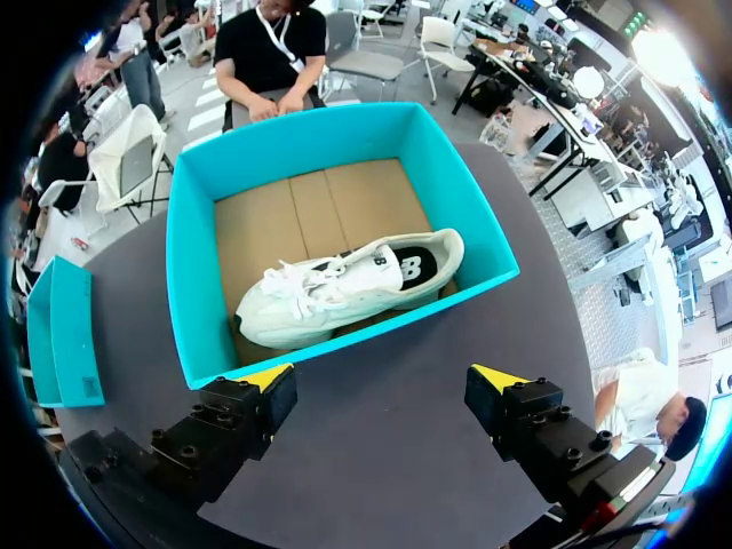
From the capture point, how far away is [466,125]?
1722mm

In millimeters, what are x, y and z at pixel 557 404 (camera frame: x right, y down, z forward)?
(64, 45, 63)

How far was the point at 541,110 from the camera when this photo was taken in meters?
2.382

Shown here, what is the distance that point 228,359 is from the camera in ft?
0.824

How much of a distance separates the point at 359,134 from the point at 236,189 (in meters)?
0.227

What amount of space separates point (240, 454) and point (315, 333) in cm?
21.2

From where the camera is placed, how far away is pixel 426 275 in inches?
12.60

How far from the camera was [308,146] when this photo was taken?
321mm

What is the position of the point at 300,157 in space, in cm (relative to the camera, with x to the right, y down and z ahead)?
(-13.3, -20.0, 33.6)

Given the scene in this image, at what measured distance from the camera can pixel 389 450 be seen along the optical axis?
0.295 metres

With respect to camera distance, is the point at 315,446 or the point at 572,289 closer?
the point at 315,446

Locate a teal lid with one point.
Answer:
(63, 332)

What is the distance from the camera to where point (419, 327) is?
0.354 metres

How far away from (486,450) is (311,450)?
0.960ft

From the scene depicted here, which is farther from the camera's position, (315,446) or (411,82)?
(411,82)

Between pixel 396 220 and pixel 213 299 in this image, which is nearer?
pixel 213 299

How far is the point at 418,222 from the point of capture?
1.301ft

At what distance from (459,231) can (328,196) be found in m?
0.217
